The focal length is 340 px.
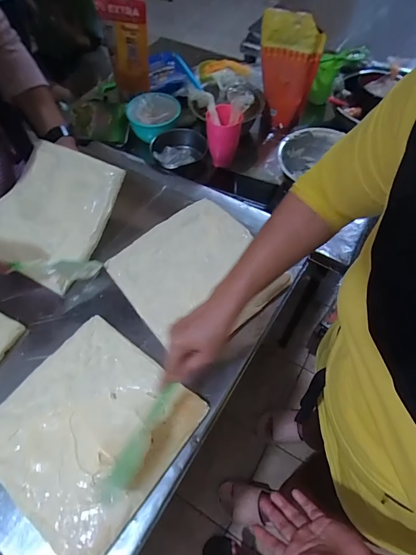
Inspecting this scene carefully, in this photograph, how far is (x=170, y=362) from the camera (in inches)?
16.44

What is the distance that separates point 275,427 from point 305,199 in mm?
984

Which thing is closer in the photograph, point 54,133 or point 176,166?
point 54,133

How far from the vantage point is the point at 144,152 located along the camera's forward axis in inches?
34.35

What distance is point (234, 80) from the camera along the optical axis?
913mm

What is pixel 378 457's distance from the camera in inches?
12.61

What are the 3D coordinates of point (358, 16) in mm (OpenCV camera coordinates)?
(503, -869, 1134)

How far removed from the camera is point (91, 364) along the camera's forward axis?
1.730 ft

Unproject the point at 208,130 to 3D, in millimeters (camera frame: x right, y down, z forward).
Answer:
(3, -340, 786)

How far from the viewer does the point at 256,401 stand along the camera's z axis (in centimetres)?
130.0

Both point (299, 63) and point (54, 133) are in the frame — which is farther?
point (299, 63)

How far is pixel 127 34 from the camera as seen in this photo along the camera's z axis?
807 mm

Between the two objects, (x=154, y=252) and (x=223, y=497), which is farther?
(x=223, y=497)

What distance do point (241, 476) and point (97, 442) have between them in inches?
32.42

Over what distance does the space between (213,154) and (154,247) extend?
34.9cm

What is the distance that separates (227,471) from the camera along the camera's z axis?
3.697ft

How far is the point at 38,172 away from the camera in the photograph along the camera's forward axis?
675 millimetres

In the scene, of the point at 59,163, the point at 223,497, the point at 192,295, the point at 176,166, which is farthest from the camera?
the point at 223,497

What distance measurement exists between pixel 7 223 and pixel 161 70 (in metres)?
0.701

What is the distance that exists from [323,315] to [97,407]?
1.073 metres

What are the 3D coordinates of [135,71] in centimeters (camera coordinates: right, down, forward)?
(-19.1, -54.5, 89.9)

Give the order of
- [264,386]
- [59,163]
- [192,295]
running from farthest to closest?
1. [264,386]
2. [59,163]
3. [192,295]

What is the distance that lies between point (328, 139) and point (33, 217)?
2.261 ft
